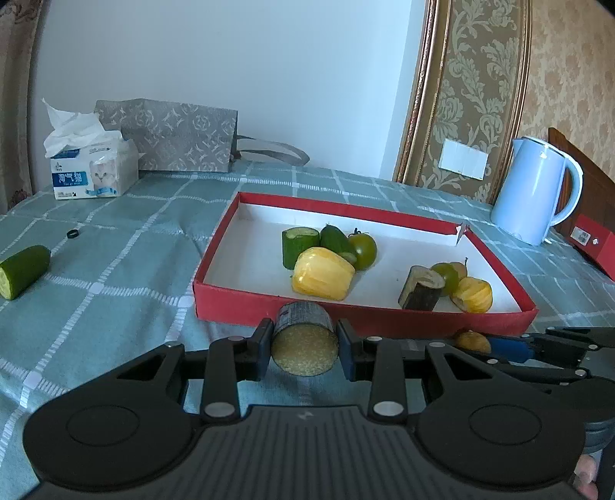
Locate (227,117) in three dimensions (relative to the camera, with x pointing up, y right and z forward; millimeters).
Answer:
(241, -134, 448)

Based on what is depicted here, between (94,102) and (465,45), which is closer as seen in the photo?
(465,45)

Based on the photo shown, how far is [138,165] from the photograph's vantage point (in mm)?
433

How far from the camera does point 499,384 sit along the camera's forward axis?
0.06 m

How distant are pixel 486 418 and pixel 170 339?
185 millimetres

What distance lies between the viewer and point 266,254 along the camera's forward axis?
286 millimetres

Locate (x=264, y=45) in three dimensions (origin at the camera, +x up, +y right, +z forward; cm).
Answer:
(56.4, -10.9, 61.6)

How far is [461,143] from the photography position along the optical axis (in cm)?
70.2

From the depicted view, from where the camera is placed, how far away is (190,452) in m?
0.04

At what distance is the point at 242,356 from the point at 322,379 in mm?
92

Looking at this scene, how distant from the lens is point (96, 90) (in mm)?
596

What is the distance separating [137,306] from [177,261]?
0.226 feet

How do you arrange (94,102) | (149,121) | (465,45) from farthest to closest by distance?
(94,102) → (465,45) → (149,121)

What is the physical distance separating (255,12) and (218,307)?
79.0 centimetres

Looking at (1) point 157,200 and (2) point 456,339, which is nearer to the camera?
(2) point 456,339

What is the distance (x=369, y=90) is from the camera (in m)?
0.70

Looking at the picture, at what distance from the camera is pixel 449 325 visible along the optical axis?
20.3 centimetres

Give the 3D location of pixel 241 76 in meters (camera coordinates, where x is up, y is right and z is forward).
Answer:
(0.486, -0.171, 0.655)

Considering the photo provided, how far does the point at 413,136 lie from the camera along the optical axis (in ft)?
2.23

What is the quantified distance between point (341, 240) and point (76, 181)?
1.289 feet

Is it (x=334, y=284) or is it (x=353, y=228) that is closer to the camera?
(x=334, y=284)

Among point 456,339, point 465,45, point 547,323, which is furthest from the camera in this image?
point 465,45

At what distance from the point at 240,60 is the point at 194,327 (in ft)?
2.41
